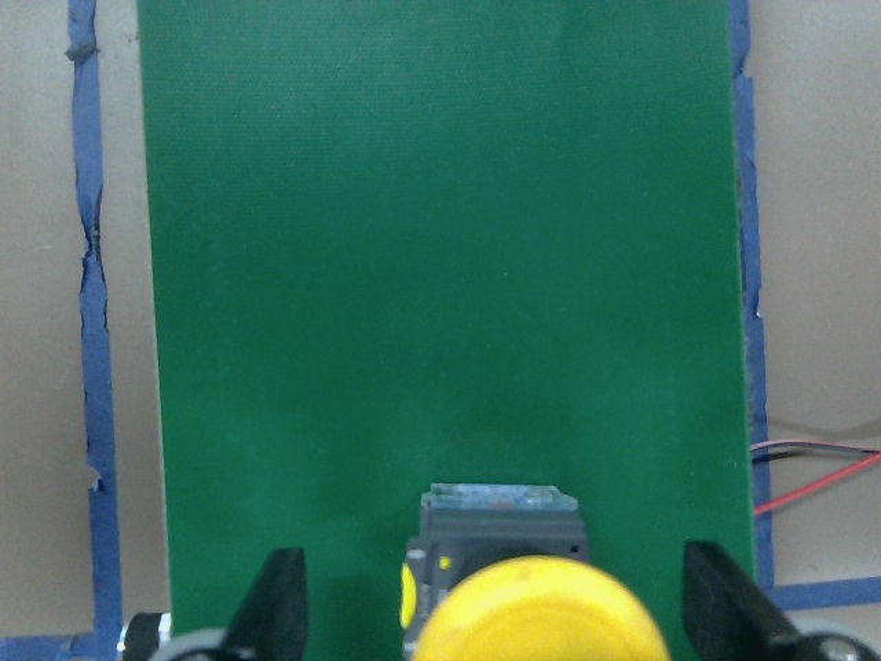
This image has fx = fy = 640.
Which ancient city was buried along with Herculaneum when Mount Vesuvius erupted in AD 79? Pompeii
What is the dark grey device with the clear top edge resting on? The dark grey device is on the green surface.
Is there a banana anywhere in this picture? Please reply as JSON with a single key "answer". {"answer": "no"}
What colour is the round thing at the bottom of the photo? The round thing at the bottom is yellow.
